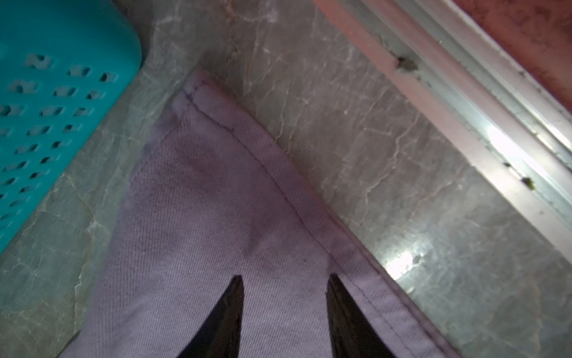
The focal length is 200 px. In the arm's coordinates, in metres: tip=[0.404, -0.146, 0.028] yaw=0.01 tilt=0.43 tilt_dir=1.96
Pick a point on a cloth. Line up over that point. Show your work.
Cloth: at (221, 214)
Where the gripper would land: (288, 274)
Offset right in the picture ≈ -0.036 m
Offset up in the picture ≈ 0.029 m
Picture right, in the arm's axes = (cos(yaw), sin(yaw)) = (cos(0.01), sin(0.01)) = (1.000, 0.010)
Picture up, in the arm's axes = (-sin(yaw), cos(yaw)) = (-0.010, 1.000)
Move = offset right × picture right + offset up × picture up = -0.036 × (1.000, 0.010) + 0.029 × (-0.010, 1.000) = (-0.036, 0.029) m
Target = tip + move = (0.404, -0.146) + (-0.036, 0.029) = (0.368, -0.117) m
Length of the move = √((-0.036)² + 0.029²) = 0.046 m
Lined up already (within 0.02 m)? 0.046 ≥ 0.02, so no
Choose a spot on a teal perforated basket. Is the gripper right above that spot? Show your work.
Teal perforated basket: at (70, 46)
Where the gripper would land: (288, 274)
Offset right in the picture ≈ -0.072 m
Offset up in the picture ≈ 0.094 m
Picture right, in the arm's axes = (cos(yaw), sin(yaw)) = (cos(0.01), sin(0.01)) = (1.000, 0.010)
Picture up, in the arm's axes = (-sin(yaw), cos(yaw)) = (-0.010, 1.000)
Move = offset right × picture right + offset up × picture up = -0.072 × (1.000, 0.010) + 0.094 × (-0.010, 1.000) = (-0.073, 0.093) m
Target = tip + move = (0.404, -0.146) + (-0.073, 0.093) = (0.331, -0.053) m
Length of the move = √((-0.073)² + 0.093²) = 0.118 m
Lined up (within 0.02 m)? 0.118 ≥ 0.02, so no
